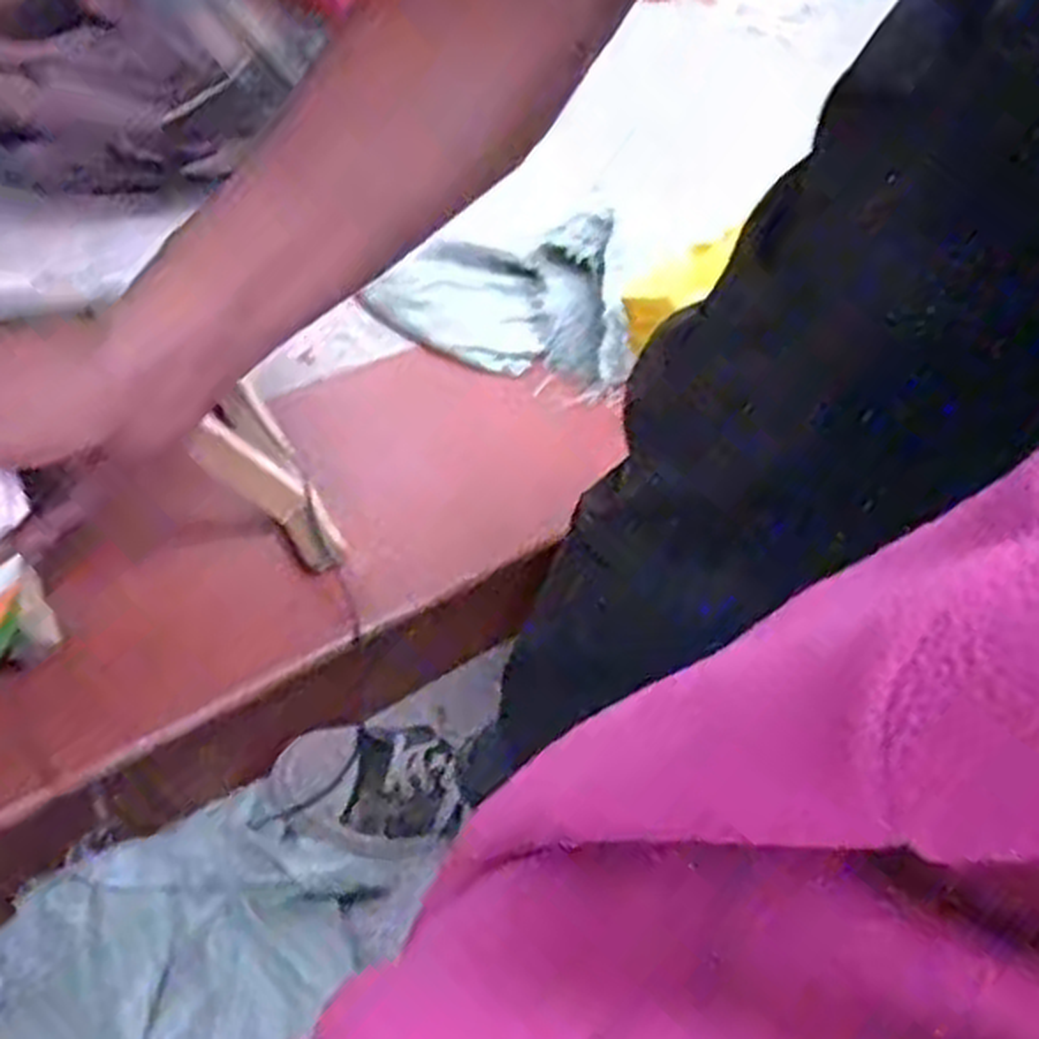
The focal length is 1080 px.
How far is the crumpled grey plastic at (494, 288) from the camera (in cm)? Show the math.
Edge pixels: (358, 302), (620, 302)
True size: about 26.7 cm
Apparent size = 620 - 358 = 262 px
Depth = focal length * true size / apparent size = 1080 * 26.7 / 262 = 110.1 cm
